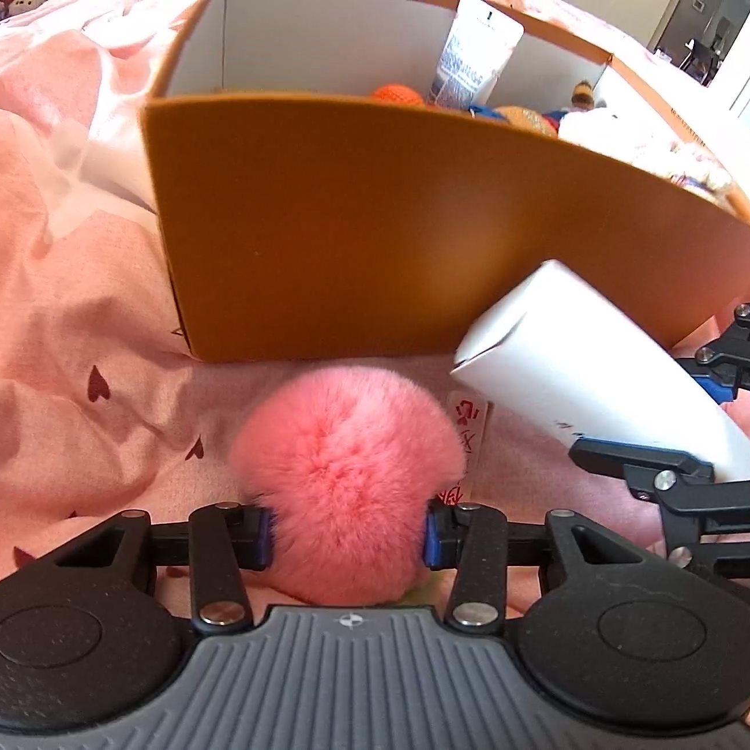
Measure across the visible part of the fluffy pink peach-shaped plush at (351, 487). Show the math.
Physical size ≈ 6.2 cm
Edges: (231, 442), (425, 516)
Size in the image = √((425 − 231)² + (516 − 442)²) = 208 px
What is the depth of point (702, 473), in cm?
10.1
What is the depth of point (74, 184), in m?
0.196
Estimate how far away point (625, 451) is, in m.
0.131
